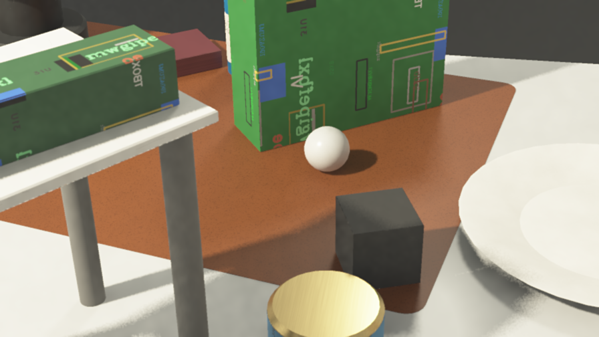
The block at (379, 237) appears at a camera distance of 28.3 inches.
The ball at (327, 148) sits 34.4 inches from the camera.
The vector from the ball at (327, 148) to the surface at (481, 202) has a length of 5.9 inches.
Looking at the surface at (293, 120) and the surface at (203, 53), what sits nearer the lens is the surface at (293, 120).
